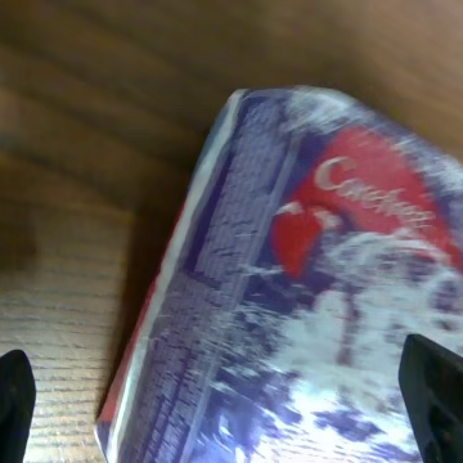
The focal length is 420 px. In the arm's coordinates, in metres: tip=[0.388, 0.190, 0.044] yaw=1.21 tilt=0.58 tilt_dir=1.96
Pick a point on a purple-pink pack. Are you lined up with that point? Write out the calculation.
Purple-pink pack: pixel (351, 246)
Where the gripper would land: (198, 377)
Offset right in the picture ≈ 0.038 m
Offset up in the picture ≈ 0.030 m
Picture right, in the arm's axes = (cos(yaw), sin(yaw)) = (cos(1.21), sin(1.21)) = (0.353, 0.936)
Picture up, in the arm's axes = (-sin(yaw), cos(yaw)) = (-0.936, 0.353)
Move = offset right · picture right + offset up · picture up = 0.038 · (0.353, 0.936) + 0.030 · (-0.936, 0.353) = (-0.015, 0.046) m
Target = tip + move = (0.388, 0.190) + (-0.015, 0.046) = (0.373, 0.236) m
Length of the move = √((-0.015)² + 0.046²) = 0.048 m
Lined up (within 0.02 m)? 0.048 ≥ 0.02, so no
